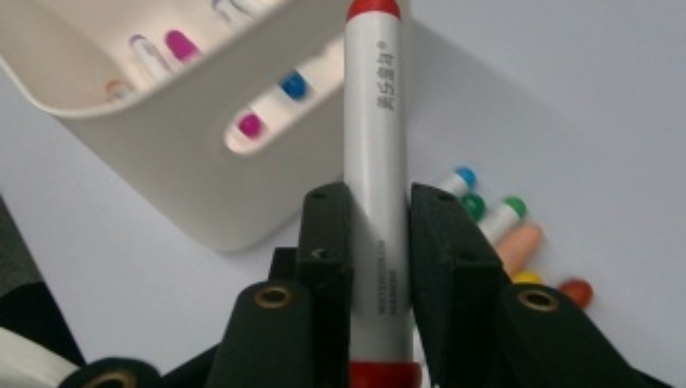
[request] How far is the spot at (617, 183) from me, looking through this camera? In inches, please.
[reply] 10.8
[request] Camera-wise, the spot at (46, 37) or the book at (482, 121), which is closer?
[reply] Book not visible
[request] what is distance of the spot at (431, 228) to the camera
In inches, please.
[reply] 3.4
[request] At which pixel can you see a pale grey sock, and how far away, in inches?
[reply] Not in view
